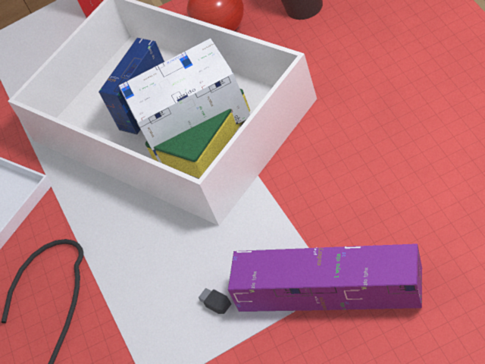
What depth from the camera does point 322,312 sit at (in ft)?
3.082

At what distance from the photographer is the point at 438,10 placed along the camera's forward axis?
1155mm

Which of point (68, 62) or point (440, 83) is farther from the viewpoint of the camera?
point (68, 62)

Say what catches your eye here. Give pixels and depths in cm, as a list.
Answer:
- box [183,93]: 105.3 cm

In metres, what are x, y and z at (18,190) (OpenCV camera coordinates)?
(-0.269, 0.010, 1.142)

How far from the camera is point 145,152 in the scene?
1.127 meters

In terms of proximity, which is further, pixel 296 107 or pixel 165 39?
pixel 165 39

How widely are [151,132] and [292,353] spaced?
0.303 metres

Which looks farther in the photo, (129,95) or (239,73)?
(239,73)

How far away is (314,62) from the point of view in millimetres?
1154

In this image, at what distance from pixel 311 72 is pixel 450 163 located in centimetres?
22.3

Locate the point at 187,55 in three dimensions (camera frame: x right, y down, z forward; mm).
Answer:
(-63, -145, 1091)

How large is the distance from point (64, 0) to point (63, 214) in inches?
15.34

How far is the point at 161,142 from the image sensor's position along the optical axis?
3.537ft

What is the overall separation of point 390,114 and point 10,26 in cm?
58.6

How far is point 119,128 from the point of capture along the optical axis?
115.7cm

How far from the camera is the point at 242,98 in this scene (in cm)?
108.1

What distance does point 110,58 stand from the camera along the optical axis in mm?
1246
